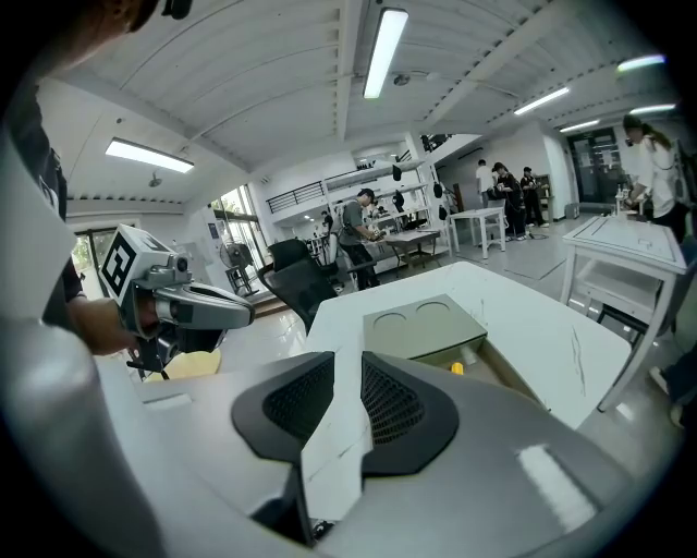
The 3D distance between the spot at (387,196) and the spot at (473,214) comes to 1.5 meters.
The 3D distance between the spot at (367,419) and the spot at (223,243) comes to 5.3 meters.
The 3D distance between the spot at (423,315) and the spot at (314,148) comes to 3.6 meters.
